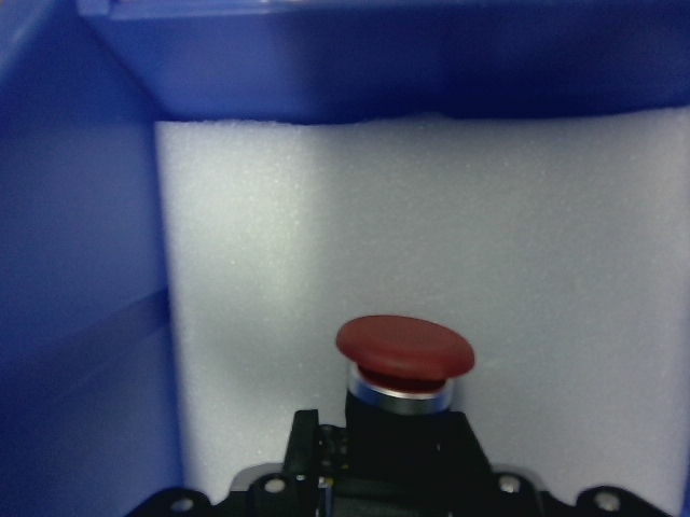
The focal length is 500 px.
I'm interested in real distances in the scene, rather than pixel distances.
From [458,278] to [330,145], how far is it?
0.194ft

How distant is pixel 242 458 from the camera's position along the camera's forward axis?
17.1 centimetres

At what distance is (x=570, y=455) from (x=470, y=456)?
2.71 inches

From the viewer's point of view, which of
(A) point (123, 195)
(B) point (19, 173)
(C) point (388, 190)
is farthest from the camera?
(C) point (388, 190)

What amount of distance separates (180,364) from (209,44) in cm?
10.0

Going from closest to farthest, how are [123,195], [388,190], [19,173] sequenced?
[19,173] < [123,195] < [388,190]

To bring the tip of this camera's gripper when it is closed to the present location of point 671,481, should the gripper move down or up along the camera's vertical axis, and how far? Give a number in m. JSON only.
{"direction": "down", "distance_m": 0.019}

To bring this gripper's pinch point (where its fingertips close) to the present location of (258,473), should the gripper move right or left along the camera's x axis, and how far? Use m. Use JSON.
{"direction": "left", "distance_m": 0.033}

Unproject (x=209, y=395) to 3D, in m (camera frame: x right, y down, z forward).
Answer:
(-0.046, 0.045, 0.168)

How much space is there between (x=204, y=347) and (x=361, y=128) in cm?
8.7

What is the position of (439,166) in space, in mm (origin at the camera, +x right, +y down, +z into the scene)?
(29, -30, 157)

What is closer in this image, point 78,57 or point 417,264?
point 78,57

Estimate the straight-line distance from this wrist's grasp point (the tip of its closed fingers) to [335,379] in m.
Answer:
0.03

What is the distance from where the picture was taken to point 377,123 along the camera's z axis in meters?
0.16

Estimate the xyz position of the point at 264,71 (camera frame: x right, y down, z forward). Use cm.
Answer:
(-2.3, -5.2, 13.7)

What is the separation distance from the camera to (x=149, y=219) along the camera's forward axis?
0.15m

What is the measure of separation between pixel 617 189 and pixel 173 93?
0.454 ft

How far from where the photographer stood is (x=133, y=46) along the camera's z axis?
126mm

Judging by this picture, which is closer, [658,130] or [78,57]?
[78,57]

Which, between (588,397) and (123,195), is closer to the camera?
(123,195)

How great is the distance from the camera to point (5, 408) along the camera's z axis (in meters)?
0.10

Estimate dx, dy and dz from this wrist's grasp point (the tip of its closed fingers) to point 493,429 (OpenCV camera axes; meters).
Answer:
(0.037, 0.000, 0.010)

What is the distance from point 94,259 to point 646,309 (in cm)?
16.5

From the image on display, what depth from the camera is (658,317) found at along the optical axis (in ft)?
0.53

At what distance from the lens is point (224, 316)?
0.537 feet

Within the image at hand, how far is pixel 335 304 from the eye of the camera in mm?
164

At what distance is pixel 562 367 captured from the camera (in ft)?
0.55
